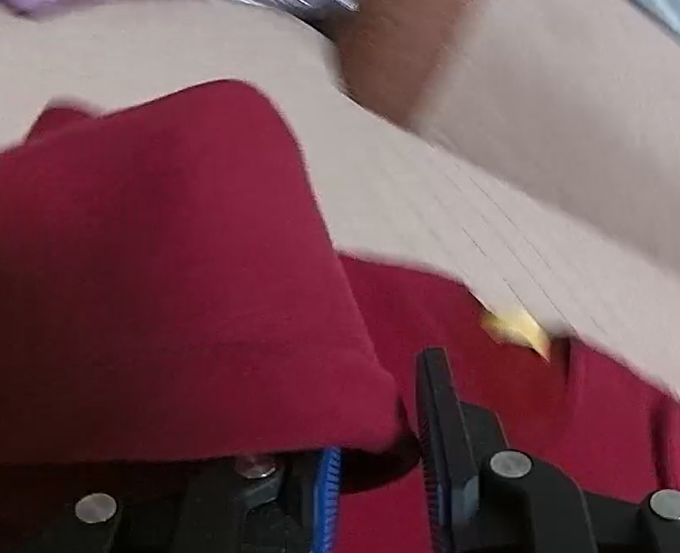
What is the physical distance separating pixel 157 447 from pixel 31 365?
0.115 ft

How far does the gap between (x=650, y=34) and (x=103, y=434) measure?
0.594 metres

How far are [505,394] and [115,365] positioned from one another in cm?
24.5

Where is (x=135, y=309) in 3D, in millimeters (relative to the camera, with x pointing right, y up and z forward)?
(-38, -7, 93)

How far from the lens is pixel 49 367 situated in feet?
0.296

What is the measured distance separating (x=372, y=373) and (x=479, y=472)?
0.081ft

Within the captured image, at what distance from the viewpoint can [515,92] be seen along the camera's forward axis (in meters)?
0.439

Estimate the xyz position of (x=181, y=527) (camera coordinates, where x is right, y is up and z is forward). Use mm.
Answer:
(-22, -35, 66)

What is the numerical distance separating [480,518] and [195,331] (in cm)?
5.5

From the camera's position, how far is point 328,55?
461mm

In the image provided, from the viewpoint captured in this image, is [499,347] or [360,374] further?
[499,347]

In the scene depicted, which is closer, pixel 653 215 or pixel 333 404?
pixel 333 404

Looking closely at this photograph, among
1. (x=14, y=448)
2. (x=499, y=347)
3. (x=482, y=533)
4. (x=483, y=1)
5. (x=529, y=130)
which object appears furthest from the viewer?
(x=529, y=130)

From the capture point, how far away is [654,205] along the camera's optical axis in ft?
1.619

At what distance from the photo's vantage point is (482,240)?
0.385 metres

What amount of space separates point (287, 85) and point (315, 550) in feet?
1.235

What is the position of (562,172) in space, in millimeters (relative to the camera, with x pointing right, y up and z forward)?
(219, 101, 481)

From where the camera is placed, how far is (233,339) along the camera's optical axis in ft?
0.287

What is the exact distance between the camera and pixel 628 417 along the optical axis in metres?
0.314

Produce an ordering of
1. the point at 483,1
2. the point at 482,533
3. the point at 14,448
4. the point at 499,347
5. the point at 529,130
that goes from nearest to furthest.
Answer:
the point at 482,533, the point at 14,448, the point at 499,347, the point at 483,1, the point at 529,130

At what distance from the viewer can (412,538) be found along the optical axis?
20.6 cm

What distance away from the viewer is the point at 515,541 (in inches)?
2.55
